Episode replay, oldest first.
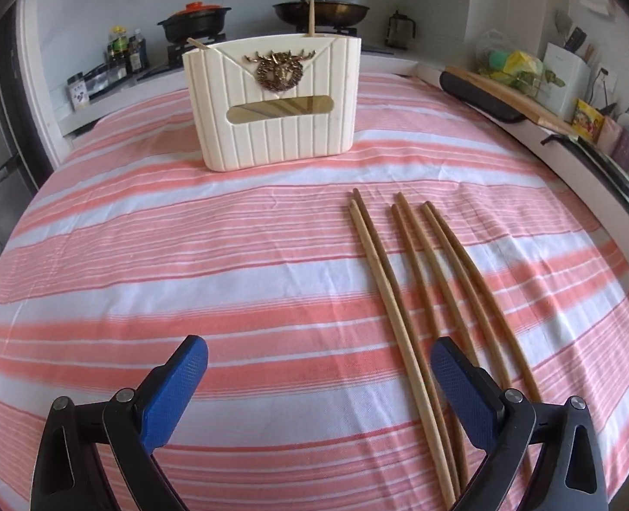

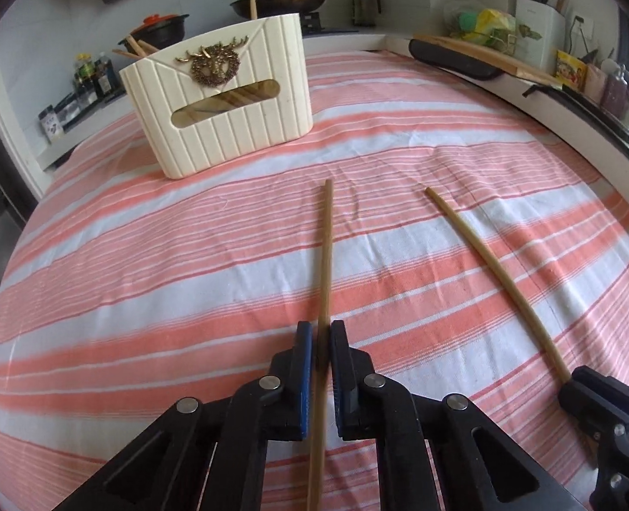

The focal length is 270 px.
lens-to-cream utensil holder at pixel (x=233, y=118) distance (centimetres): 20
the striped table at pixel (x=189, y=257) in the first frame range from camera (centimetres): 18
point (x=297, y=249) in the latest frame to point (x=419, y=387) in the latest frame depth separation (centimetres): 5
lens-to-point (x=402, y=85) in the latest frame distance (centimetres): 33
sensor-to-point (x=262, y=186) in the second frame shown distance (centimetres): 20
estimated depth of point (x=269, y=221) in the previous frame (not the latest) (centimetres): 20
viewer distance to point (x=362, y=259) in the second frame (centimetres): 15
